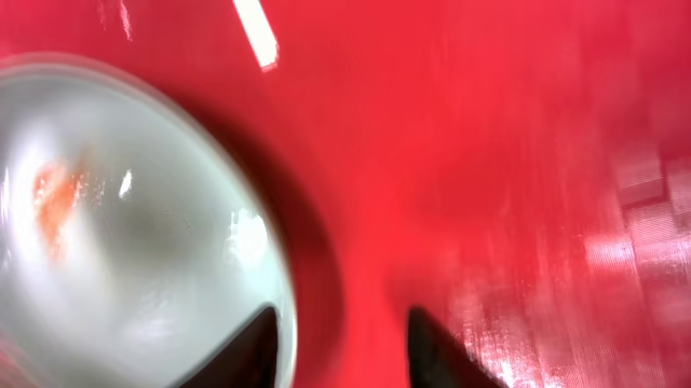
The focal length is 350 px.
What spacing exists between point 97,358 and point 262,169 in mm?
140

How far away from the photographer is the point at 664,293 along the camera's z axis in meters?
0.112

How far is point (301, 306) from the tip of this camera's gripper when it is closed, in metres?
0.057

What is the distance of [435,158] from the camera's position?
0.118 meters

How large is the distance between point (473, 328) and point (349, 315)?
4.8 cm

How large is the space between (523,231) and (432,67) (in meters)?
0.062

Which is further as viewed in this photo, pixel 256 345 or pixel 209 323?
pixel 209 323

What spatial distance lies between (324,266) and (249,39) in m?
0.089

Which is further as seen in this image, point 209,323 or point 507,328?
point 209,323

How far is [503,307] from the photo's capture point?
0.128 meters

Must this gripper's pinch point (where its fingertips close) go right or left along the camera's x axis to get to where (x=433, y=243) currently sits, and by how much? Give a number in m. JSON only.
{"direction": "right", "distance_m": 0.033}

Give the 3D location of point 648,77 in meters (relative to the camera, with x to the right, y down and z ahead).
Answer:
(0.085, -0.032, 0.097)

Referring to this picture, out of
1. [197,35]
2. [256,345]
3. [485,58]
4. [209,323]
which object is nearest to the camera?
[256,345]

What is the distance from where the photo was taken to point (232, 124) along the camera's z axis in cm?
13.2

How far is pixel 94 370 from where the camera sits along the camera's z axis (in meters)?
0.179

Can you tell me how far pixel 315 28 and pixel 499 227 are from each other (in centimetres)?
9.1

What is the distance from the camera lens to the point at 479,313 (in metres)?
0.130

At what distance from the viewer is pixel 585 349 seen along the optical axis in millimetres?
124

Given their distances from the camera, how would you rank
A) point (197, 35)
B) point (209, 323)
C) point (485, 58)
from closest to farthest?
1. point (485, 58)
2. point (197, 35)
3. point (209, 323)

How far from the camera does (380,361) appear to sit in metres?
0.147

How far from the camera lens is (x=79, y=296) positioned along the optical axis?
6.78 inches

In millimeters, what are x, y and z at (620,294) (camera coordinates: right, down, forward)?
(93, 34, 116)

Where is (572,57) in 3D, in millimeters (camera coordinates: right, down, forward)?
(66, -39, 100)

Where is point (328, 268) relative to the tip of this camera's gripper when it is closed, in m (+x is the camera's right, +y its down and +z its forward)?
(-0.005, -0.004, 0.045)

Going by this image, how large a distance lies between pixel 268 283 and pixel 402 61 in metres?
0.100

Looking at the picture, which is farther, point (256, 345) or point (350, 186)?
point (350, 186)

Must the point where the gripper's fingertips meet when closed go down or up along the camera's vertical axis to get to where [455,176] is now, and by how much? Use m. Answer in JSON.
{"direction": "up", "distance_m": 0.040}
